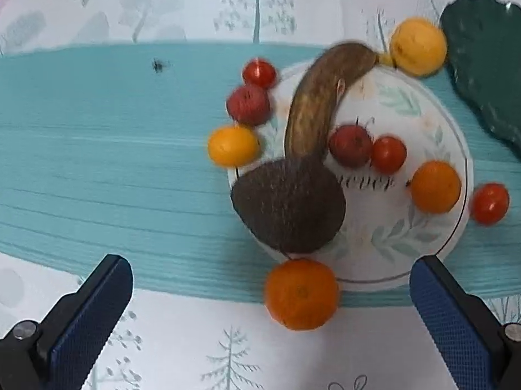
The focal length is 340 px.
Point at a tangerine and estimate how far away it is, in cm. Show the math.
Position in the image: (302, 293)
Opposite edges: (263, 297), (340, 291)
Apparent span = √((340 − 263)² + (297 − 291)²) = 77 px
True span ≈ 4.6 cm
Depth = focal length × true span / apparent span = 340 × 4.6 / 77 = 20.3 cm
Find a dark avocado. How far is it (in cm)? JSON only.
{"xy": [289, 204], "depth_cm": 18.7}
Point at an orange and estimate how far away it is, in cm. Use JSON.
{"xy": [435, 187], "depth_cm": 21.8}
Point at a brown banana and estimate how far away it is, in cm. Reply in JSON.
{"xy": [320, 98], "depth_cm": 24.7}
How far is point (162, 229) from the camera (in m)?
0.24
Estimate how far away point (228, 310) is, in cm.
21.4
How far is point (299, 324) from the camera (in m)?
0.19
